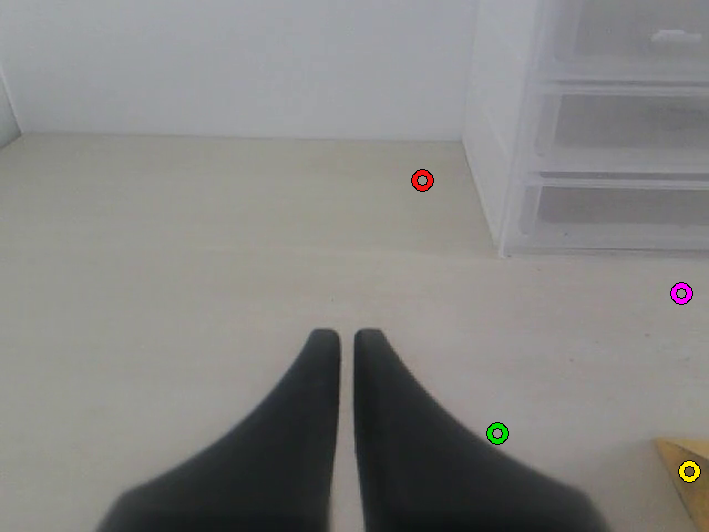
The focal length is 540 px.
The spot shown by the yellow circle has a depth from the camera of 28.8 cm.
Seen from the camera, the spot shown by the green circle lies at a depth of 31.9 cm.
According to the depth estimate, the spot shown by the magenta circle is 42.8 cm from the camera.
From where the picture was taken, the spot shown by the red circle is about 59.4 cm away.
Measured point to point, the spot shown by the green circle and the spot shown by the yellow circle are 9.8 cm apart.
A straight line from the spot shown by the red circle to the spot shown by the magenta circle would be 26.7 cm long.
